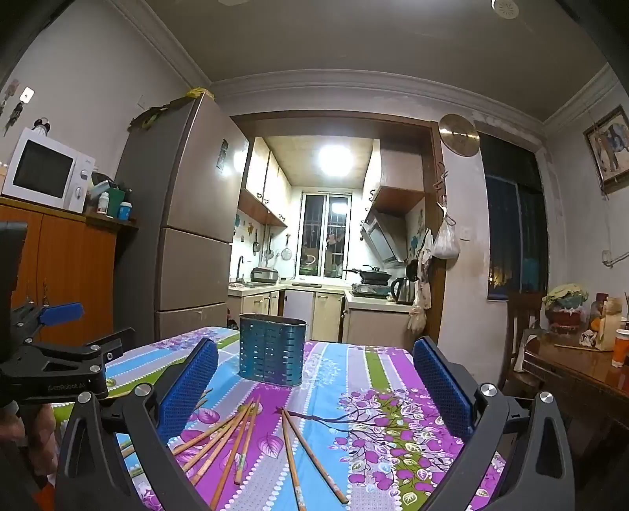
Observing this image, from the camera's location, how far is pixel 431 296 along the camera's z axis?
140.1 centimetres

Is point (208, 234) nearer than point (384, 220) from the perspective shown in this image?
Yes

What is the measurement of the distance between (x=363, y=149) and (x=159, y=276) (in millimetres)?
2299

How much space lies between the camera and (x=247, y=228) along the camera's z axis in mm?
3071

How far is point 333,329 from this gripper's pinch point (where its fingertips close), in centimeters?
305.1

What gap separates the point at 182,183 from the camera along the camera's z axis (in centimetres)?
88.7

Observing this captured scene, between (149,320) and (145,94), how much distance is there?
1442mm

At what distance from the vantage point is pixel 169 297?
87.8 cm

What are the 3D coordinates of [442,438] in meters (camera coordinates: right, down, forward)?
(0.198, 0.261, 0.263)

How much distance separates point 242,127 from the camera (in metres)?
1.645

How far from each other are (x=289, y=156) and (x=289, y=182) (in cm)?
85.5

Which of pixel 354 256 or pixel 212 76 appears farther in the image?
pixel 354 256

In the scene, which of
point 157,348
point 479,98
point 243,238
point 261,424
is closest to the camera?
point 261,424

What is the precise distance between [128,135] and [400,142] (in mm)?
1963

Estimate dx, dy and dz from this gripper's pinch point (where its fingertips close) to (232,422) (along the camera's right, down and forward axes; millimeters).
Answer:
(-125, 198, 169)

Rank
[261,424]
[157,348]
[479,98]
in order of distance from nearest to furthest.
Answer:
[261,424] < [157,348] < [479,98]

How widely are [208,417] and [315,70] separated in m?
2.119

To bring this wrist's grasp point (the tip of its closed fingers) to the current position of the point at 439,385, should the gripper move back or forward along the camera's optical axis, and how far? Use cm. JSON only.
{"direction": "back", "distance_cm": 4.7}

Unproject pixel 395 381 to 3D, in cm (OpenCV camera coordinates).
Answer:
(19.4, 26.9, 50.9)

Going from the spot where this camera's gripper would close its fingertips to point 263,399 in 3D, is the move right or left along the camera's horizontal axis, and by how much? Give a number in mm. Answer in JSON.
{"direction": "left", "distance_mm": 94}

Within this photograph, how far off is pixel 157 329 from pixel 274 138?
215.3 cm

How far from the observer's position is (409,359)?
67.3cm

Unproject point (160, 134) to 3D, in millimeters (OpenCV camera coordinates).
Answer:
(-777, -679, 909)

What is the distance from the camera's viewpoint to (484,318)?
4.243ft

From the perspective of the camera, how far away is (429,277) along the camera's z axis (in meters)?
1.442

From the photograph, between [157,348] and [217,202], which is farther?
[217,202]

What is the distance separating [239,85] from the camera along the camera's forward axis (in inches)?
59.99
